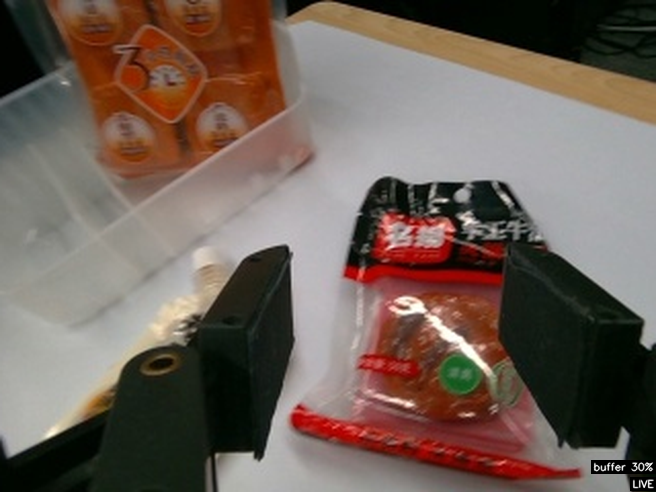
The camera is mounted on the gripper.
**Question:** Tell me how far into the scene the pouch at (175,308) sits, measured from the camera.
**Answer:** approx. 26.3 centimeters

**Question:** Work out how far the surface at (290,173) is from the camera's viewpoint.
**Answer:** approx. 33.7 centimeters

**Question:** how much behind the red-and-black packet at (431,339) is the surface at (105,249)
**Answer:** approx. 7.0 centimeters

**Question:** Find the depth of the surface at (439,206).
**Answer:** approx. 24.7 centimeters

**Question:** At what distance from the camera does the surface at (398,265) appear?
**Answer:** approx. 23.2 centimeters

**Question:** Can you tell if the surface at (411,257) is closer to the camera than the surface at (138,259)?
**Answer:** yes

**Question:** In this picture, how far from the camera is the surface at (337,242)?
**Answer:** approx. 27.9 centimeters

